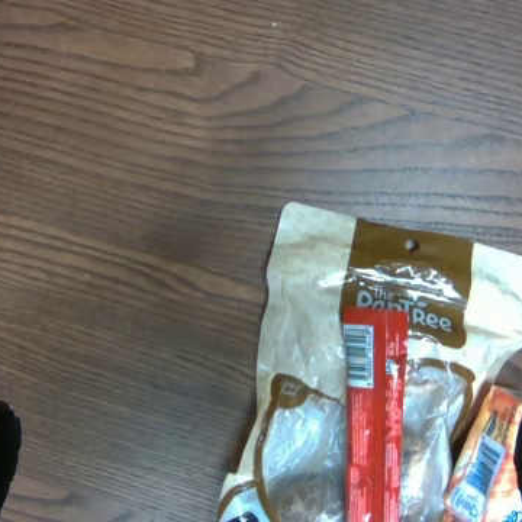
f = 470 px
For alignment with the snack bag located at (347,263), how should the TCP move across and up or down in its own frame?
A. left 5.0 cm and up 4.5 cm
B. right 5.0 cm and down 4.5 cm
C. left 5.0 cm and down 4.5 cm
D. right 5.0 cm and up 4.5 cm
B
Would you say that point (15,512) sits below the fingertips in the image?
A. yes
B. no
A
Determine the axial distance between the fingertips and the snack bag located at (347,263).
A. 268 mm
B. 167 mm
B
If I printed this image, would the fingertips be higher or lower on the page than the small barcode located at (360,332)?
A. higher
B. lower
B
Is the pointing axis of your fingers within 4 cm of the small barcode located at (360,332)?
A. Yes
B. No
B
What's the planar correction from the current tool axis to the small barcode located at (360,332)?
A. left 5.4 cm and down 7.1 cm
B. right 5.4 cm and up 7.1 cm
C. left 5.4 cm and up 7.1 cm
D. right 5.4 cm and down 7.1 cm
D
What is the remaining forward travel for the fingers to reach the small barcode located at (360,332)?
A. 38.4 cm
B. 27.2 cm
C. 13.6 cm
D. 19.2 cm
C
